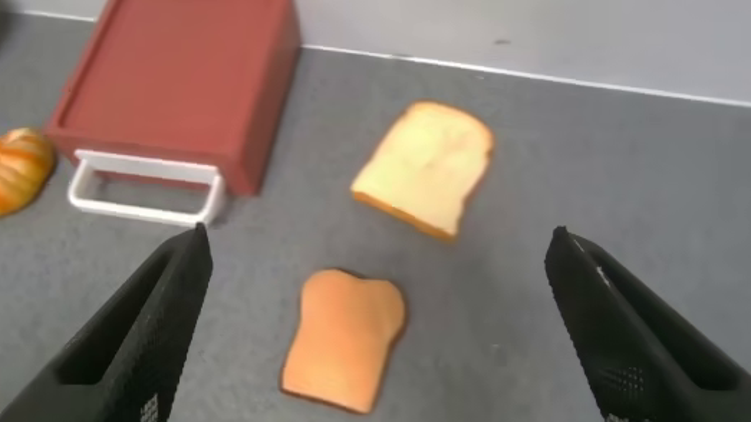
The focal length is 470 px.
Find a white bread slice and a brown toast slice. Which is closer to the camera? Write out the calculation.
White bread slice: pixel (428, 170), depth ≈ 45.4 cm
Brown toast slice: pixel (342, 340), depth ≈ 39.8 cm
Depths: 39.8 < 45.4
Closer: brown toast slice
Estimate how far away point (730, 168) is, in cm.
44.9
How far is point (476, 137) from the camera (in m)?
0.463
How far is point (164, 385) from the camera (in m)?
0.093
